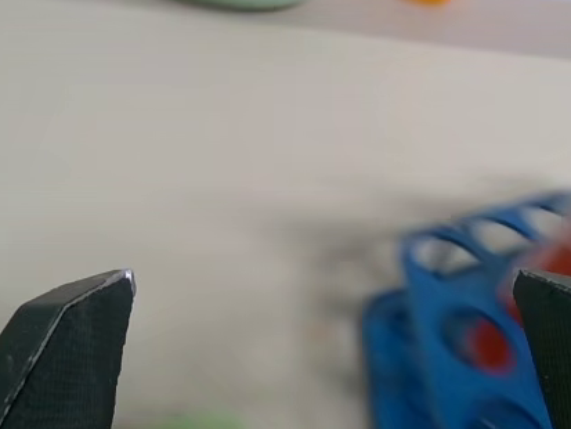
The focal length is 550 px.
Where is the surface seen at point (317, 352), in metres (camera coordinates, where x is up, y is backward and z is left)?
(-0.055, -0.216, -0.013)

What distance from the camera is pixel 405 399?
0.199 meters

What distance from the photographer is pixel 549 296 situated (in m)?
0.090

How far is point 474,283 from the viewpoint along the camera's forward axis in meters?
0.210

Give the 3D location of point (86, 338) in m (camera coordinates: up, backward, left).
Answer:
(-0.018, -0.078, 0.029)

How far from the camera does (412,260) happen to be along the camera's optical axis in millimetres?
212

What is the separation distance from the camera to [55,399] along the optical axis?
6.7cm

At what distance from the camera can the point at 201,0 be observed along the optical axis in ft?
1.429

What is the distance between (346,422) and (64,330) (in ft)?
0.487

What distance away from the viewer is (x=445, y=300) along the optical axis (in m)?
0.200

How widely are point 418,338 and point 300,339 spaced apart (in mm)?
52

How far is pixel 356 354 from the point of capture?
222 millimetres

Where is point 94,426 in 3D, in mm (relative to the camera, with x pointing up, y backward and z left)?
(-32, -79, 29)

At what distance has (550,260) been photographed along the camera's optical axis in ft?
0.605

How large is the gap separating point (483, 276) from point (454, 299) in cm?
2.2

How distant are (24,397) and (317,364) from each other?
0.162 m
